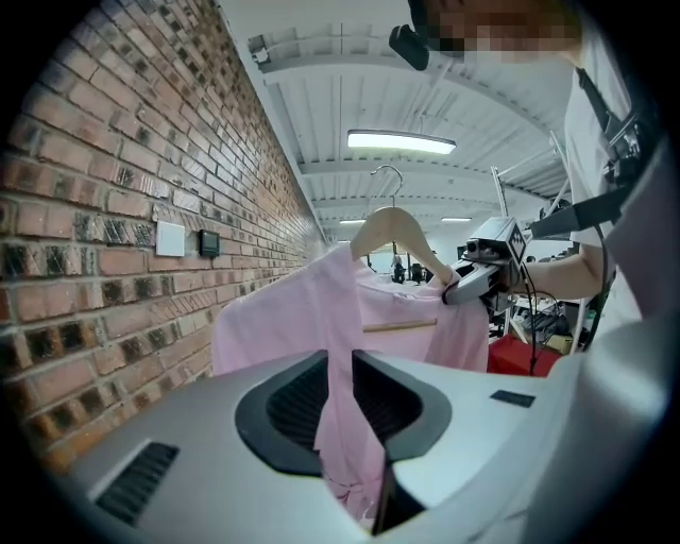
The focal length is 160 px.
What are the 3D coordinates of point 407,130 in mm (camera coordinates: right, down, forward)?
(888, -1864, 1629)

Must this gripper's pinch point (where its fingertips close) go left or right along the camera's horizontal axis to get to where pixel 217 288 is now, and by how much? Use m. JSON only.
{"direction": "left", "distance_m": 0.479}

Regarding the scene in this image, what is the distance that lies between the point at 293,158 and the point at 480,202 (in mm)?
4983

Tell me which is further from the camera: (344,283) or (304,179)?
(304,179)

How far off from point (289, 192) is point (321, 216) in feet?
8.194

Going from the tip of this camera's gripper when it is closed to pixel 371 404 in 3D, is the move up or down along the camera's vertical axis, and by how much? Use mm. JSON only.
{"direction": "down", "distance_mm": 30}

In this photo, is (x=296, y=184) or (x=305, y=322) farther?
(x=296, y=184)

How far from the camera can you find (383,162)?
234.7 centimetres

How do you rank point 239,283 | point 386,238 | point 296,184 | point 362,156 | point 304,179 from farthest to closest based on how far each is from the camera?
point 304,179 > point 362,156 > point 296,184 > point 239,283 > point 386,238

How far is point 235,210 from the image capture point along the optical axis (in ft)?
2.160

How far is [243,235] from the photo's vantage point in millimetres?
741

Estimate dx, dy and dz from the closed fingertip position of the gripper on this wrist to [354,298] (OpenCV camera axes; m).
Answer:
(0.007, -0.024, 0.058)

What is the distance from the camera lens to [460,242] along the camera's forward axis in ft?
14.065

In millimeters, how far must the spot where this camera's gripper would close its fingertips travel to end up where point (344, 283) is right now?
74

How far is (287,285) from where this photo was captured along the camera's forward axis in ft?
0.566

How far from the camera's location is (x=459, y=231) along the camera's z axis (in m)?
4.222

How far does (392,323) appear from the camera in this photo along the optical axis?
0.664ft

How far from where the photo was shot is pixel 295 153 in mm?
2070

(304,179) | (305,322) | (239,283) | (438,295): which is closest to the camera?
(305,322)

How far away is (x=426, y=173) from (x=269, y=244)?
288.2 centimetres

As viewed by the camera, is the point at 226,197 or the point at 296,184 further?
the point at 296,184

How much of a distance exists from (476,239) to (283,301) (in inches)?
13.24

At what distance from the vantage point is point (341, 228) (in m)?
4.443

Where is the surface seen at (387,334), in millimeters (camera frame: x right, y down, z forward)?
(62, 84, 198)

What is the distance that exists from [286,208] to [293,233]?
33.0cm

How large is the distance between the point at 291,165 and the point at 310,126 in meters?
0.556

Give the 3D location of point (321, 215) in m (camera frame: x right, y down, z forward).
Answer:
(-0.493, -1.444, 4.020)
